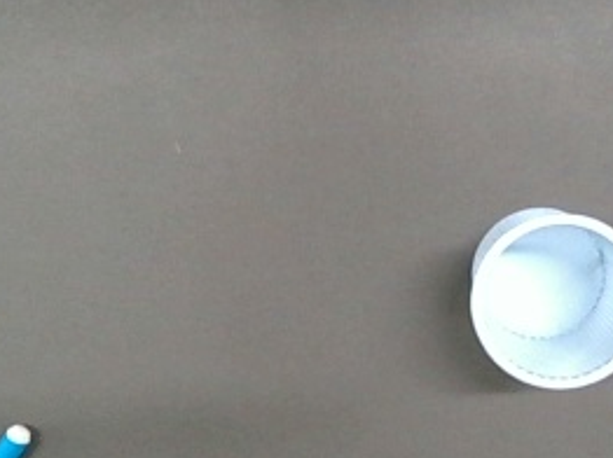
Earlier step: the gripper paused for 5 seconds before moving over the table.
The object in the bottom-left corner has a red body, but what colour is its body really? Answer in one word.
Blue
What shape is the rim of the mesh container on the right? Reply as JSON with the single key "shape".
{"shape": "circle"}
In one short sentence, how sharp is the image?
The image is slightly soft and lacks fine detail.
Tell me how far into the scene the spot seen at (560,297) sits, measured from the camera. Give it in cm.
53.3cm.
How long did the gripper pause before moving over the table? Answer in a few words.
5 seconds
